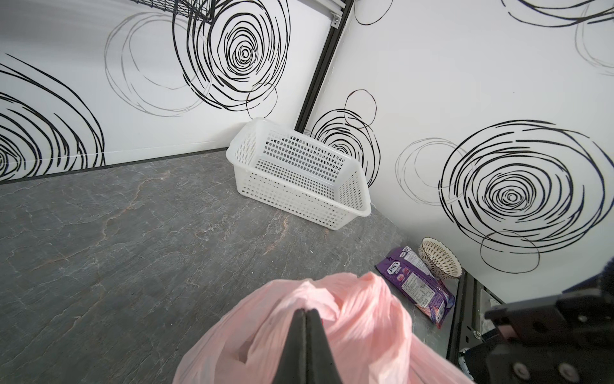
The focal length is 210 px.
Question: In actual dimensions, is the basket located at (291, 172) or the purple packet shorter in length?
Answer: the purple packet

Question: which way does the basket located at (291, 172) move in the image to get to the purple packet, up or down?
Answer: down

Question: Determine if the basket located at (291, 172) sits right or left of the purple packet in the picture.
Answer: left

